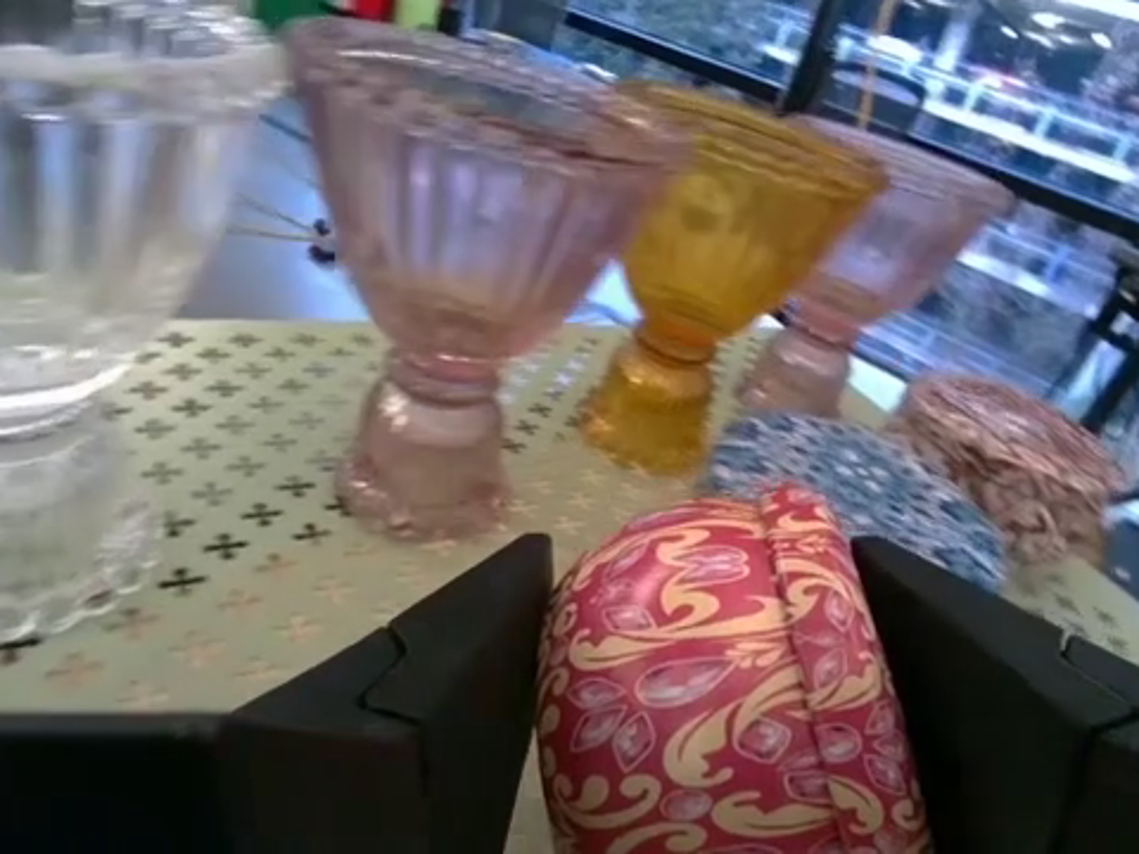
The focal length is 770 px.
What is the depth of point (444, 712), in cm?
6.2
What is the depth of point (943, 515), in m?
0.155
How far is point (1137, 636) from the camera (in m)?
0.209
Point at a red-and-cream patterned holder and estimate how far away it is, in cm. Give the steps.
Pixel: (722, 719)
Edge pixels: (537, 719), (884, 664)
Span in the image = √((884 − 537)² + (719 − 664)²) = 351 px
Physical span ≈ 3.8 cm
Depth = focal length × physical span ÷ span in the image = 770 × 3.8 ÷ 351 = 8.3 cm
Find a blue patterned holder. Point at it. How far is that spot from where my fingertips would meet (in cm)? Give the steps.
Where the fingertips would meet: at (697, 569), depth ≈ 11.0 cm
Blue patterned holder: at (895, 501), depth ≈ 15.6 cm
Ahead = object depth − fingertip depth = 15.6 − 11.0 = 4.6 cm
Right of the fingertips ≈ 4.5 cm
Down from the fingertips ≈ -0.5 cm
Total distance = √(ahead² + right² + down²) = √(4.6² + 4.5² + (-0.5)²) = 6.5 cm
